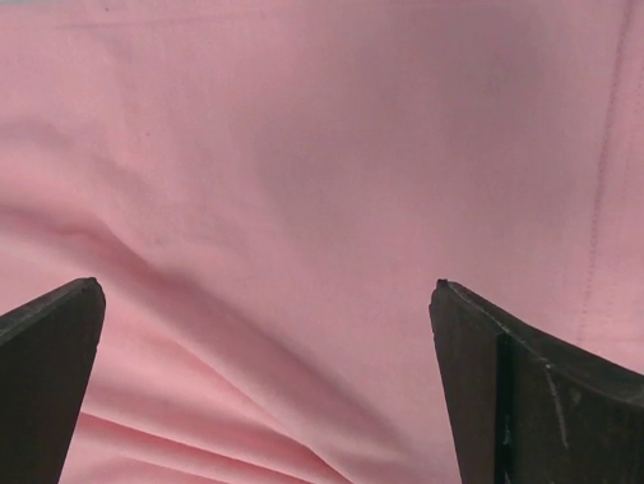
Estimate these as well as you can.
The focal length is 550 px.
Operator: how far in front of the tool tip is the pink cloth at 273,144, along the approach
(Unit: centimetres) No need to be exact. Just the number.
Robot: 7
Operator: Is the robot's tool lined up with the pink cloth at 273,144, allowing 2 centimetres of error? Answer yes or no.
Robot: Yes
